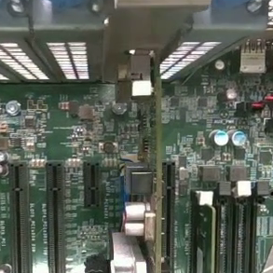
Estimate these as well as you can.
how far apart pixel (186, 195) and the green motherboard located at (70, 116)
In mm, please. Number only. 79
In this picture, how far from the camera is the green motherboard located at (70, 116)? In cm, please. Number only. 20.2
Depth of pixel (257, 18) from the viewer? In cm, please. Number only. 10.1
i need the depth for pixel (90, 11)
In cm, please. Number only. 9.5
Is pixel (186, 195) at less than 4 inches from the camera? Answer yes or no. no
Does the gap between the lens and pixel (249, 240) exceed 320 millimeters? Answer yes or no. no
